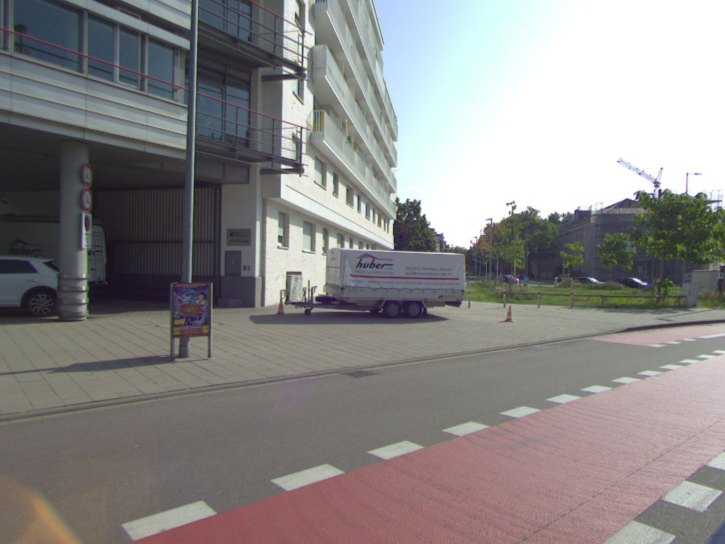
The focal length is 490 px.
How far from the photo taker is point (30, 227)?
16.0 metres

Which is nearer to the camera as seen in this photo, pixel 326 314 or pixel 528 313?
pixel 326 314

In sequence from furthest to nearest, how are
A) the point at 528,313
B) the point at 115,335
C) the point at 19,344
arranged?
1. the point at 528,313
2. the point at 115,335
3. the point at 19,344

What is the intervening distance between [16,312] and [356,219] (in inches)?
871

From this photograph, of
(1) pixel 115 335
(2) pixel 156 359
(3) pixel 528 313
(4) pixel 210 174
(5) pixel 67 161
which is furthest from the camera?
(3) pixel 528 313

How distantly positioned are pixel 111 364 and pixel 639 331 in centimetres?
1372

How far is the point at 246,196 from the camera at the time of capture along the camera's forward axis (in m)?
17.5

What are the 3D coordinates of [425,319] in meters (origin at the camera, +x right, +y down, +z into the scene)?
(1.91, 1.39, 14.77)

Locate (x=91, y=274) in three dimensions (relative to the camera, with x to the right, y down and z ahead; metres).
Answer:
(-9.39, 0.09, 16.69)

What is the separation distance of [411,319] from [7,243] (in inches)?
541

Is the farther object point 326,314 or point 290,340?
point 326,314

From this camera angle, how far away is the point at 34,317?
1215cm

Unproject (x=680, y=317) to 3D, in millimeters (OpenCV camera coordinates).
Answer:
(11502, 1560, 17945)

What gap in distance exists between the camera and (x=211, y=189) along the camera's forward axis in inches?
701

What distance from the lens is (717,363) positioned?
8.90 metres

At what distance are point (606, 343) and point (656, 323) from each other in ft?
18.1

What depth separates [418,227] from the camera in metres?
68.0

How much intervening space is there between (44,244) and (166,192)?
445cm

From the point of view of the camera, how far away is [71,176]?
11.8m

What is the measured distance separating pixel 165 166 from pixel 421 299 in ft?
29.6

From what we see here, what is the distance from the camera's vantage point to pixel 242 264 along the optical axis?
17541 mm

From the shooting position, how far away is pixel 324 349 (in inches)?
379

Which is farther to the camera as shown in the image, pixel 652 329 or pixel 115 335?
pixel 652 329
